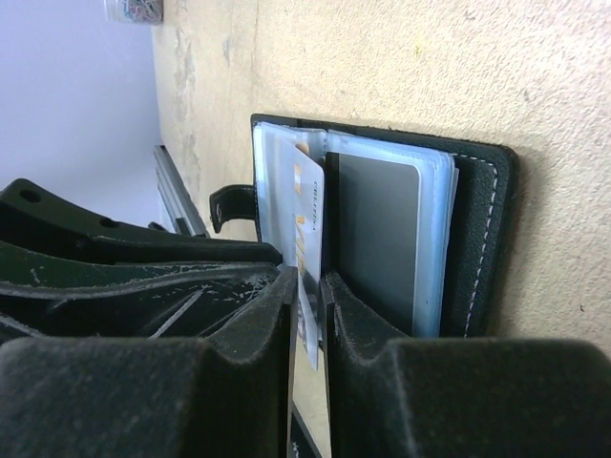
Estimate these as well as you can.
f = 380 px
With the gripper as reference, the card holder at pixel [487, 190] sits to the right.
